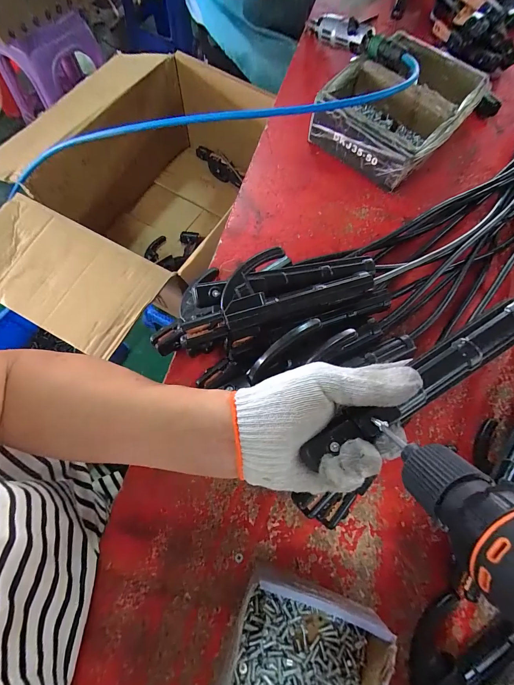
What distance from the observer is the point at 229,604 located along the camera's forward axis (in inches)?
11.53

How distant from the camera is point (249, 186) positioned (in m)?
0.47

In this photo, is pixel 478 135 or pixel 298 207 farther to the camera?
pixel 478 135

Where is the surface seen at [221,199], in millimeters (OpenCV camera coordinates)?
(-93, -378, 811)

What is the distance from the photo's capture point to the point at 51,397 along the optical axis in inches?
10.08

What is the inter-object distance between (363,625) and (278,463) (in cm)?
16.5

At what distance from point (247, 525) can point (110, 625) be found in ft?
0.49

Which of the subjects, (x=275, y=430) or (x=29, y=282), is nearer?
(x=275, y=430)

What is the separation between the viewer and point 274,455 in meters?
0.21

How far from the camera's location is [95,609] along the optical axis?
0.927ft

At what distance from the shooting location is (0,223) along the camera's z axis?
1.715 ft

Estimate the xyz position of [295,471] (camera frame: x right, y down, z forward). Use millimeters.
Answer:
(28, 94, 223)

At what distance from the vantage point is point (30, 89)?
1228 mm

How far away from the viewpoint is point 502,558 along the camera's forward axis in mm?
106

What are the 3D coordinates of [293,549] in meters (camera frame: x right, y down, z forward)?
(0.037, 0.209, 0.309)

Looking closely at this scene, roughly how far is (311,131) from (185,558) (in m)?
0.60

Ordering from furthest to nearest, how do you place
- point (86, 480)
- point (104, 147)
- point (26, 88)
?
point (26, 88) > point (104, 147) > point (86, 480)

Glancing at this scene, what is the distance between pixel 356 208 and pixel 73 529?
1.735ft

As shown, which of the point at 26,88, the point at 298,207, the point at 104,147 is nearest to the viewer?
the point at 298,207

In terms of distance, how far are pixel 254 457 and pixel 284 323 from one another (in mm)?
136

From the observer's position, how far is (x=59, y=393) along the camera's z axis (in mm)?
257

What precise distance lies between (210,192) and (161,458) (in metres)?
0.77

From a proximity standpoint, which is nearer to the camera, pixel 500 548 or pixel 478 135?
pixel 500 548
